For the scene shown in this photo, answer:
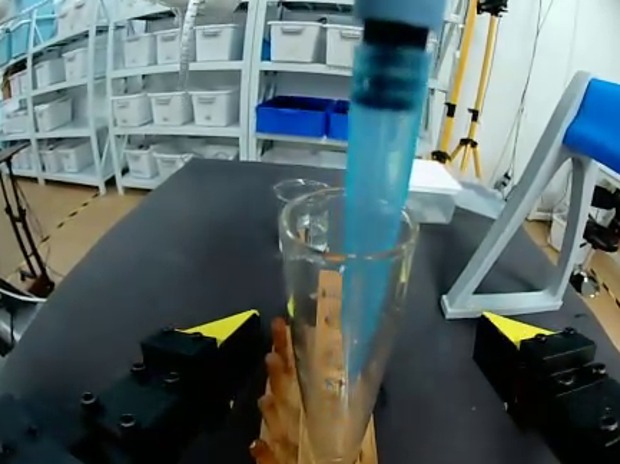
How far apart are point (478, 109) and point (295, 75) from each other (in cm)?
131.6

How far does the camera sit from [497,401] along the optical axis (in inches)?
7.63

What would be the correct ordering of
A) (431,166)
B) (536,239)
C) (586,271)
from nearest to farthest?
(431,166) → (586,271) → (536,239)

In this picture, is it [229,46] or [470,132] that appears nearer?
[229,46]

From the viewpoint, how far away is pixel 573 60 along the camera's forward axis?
151.6cm

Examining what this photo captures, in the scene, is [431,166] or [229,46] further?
[229,46]

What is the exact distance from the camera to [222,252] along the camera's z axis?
377 mm

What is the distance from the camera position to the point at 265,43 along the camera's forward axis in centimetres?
152.4

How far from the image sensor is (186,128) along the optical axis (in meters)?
1.80

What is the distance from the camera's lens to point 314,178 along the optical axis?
597 mm

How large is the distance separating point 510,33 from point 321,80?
1546 mm

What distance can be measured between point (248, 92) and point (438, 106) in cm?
132.0

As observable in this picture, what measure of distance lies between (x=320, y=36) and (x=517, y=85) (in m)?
1.62

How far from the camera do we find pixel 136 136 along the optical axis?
2.17 meters

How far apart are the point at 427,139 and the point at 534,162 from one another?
74.47 inches

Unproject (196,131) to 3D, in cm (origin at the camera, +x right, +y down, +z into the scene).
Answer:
(-76.0, -62.8, 179.9)

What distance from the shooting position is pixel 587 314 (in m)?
0.26

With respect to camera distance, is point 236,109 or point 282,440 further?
point 236,109

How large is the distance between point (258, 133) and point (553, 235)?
2185mm

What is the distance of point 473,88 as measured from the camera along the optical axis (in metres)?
1.82

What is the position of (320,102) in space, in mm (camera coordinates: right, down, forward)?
(46, -925, 2035)

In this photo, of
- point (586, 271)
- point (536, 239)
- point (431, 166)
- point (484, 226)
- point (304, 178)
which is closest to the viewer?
point (484, 226)

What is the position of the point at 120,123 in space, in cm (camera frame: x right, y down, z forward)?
(-145.1, -74.0, 182.5)
